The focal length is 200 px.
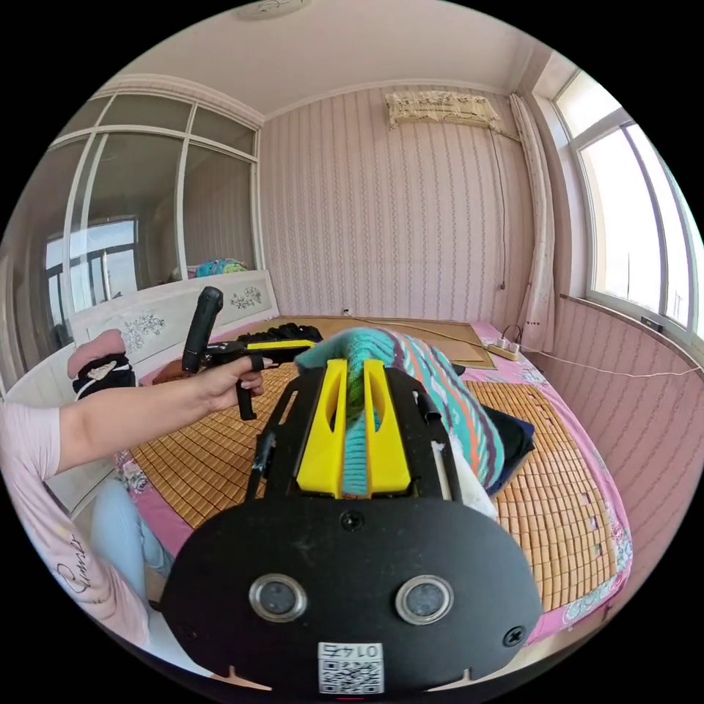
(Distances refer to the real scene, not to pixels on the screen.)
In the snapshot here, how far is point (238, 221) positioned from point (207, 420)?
2407mm

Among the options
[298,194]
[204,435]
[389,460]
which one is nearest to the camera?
[389,460]

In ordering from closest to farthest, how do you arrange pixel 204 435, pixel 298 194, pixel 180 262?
pixel 204 435 < pixel 180 262 < pixel 298 194

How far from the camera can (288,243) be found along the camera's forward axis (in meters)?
2.009

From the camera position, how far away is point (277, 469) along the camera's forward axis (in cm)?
6.1

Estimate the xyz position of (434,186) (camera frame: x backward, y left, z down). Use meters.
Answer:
(-1.389, -0.728, -1.566)

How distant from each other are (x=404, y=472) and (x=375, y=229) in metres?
2.123

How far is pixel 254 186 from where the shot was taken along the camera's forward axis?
1690 millimetres

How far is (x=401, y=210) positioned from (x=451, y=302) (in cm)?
100.1

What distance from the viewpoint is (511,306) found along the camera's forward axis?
161.3 centimetres

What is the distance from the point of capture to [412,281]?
1864 mm

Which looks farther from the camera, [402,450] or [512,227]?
[512,227]

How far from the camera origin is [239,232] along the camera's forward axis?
1965 millimetres

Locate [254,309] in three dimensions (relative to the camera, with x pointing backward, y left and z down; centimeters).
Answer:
(-201.3, 107.1, -53.9)

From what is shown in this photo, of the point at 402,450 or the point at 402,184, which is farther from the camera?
the point at 402,184

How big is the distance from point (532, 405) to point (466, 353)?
0.570 meters

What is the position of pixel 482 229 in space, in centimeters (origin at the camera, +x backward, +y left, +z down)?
(-142.6, -116.6, -118.0)

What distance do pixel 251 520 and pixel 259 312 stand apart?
2.352 meters

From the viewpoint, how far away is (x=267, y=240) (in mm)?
2036

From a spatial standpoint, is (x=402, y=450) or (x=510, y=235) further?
(x=510, y=235)

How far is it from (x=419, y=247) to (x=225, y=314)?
1.915 m

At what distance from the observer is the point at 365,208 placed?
166.4cm

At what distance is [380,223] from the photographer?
1699mm
